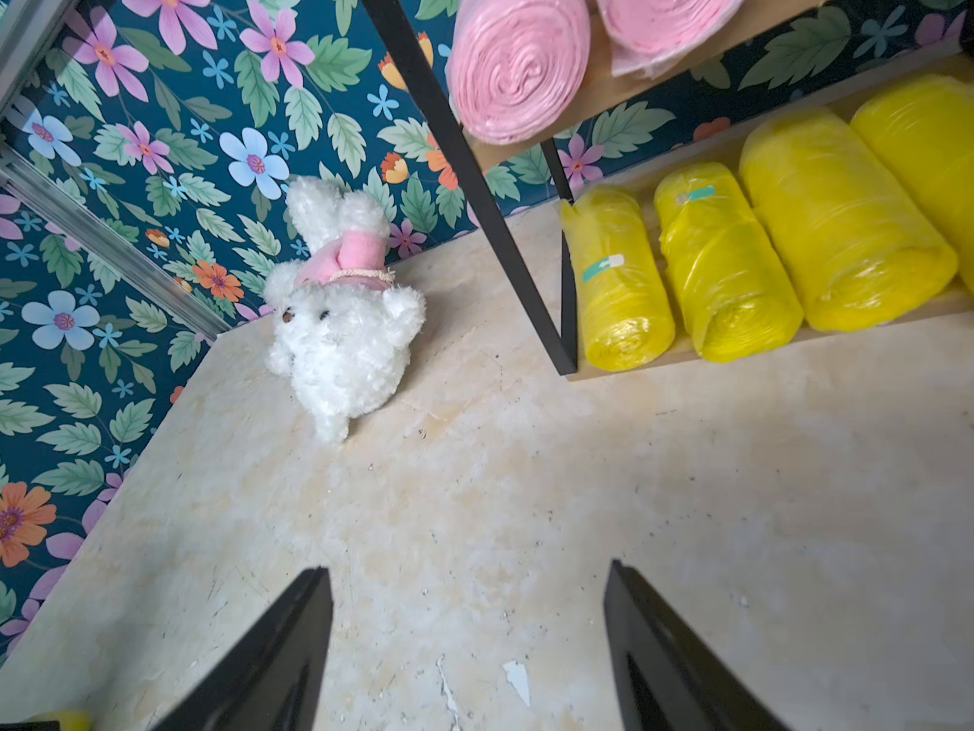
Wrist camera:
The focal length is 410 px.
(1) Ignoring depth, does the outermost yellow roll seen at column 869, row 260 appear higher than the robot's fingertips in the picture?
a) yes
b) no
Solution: a
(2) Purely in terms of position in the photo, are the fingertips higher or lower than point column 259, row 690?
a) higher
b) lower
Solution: a
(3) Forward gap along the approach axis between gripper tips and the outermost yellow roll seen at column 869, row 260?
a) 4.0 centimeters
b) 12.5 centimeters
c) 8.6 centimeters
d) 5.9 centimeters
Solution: b
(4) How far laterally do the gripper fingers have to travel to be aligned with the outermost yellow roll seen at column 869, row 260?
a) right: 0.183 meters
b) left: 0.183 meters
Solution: a
